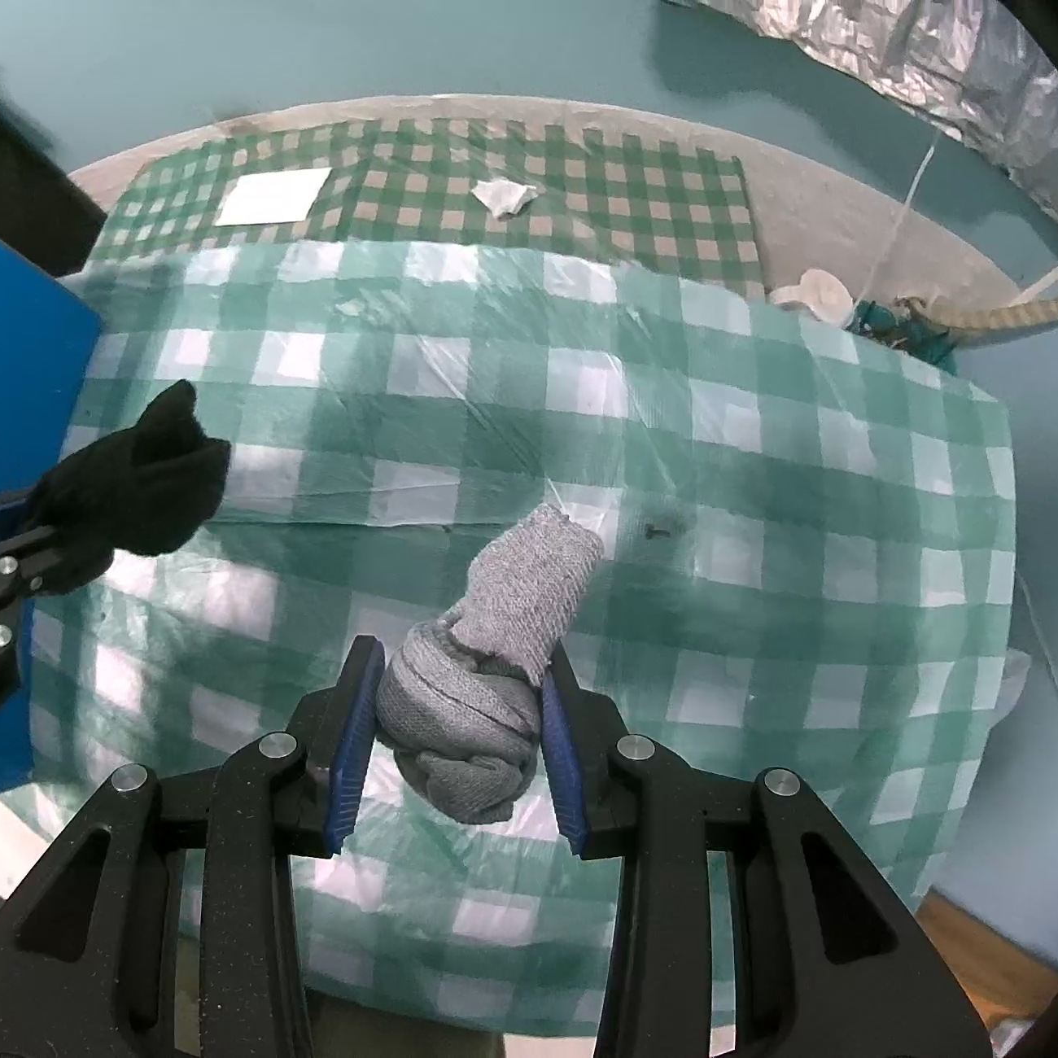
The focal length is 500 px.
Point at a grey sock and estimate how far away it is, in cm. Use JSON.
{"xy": [457, 699], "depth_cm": 9.7}
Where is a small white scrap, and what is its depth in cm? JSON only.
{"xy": [502, 196], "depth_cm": 57.8}
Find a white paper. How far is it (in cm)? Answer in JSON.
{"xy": [285, 196], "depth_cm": 63.8}
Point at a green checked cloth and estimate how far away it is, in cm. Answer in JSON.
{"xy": [656, 203], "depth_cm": 56.3}
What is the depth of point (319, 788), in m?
0.069
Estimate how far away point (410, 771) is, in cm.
9.7
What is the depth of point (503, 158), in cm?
59.1
